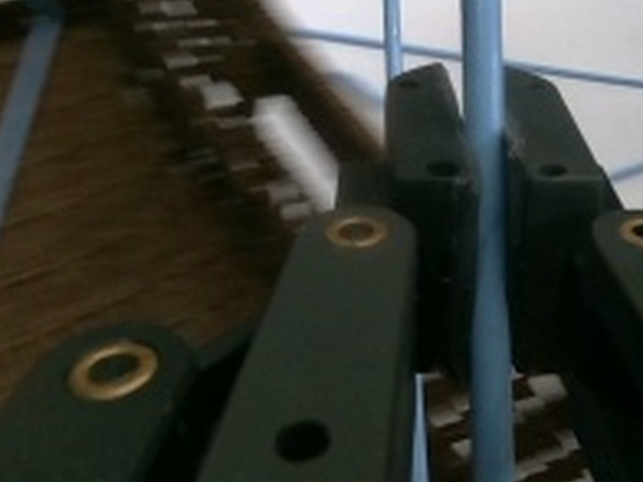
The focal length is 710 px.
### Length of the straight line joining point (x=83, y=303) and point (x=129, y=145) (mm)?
I'd say 80mm.

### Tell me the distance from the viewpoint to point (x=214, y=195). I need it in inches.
12.5in from the camera.

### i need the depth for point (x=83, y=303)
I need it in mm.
Point (x=83, y=303) sits about 289mm away.

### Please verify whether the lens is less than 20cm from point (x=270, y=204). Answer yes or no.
No.

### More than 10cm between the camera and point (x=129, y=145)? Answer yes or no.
Yes.

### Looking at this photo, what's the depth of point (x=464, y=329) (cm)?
Roughly 9.2cm from the viewpoint.

